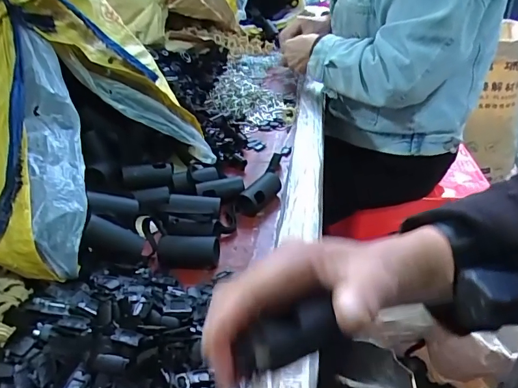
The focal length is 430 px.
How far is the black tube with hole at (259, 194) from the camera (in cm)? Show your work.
Edge pixels: (239, 211), (278, 176)
Physical size: about 6.6 cm
Apparent size = sqrt((278 - 239)^2 + (211 - 176)^2) = 52 px
Depth = focal length * physical size / apparent size = 430 * 6.6 / 52 = 54.6 cm
